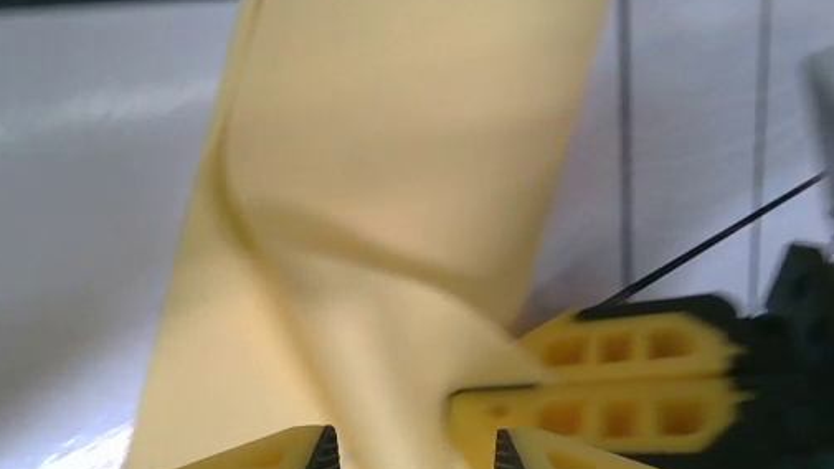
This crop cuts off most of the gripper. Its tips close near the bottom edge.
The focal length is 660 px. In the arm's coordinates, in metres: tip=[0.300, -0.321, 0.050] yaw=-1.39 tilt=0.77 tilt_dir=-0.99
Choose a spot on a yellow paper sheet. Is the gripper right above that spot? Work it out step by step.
Yellow paper sheet: pixel (423, 4)
Where the gripper would land: (261, 362)
Offset right in the picture ~ 0.042 m
Offset up in the picture ~ 0.070 m
Picture right, in the arm's axes = (cos(yaw), sin(yaw)) = (cos(-1.39), sin(-1.39)) = (0.180, -0.984)
Picture up, in the arm's axes = (-sin(yaw), cos(yaw)) = (0.984, 0.180)
Move = offset right * picture right + offset up * picture up = 0.042 * (0.180, -0.984) + 0.070 * (0.984, 0.180) = (0.076, -0.029) m
Goal = tip + move = (0.300, -0.321) + (0.076, -0.029) = (0.376, -0.350) m
Distance to move = sqrt(0.076**2 + (-0.029)**2) = 0.081 m
Lined up (within 0.02 m)? 0.081 >= 0.02, so no
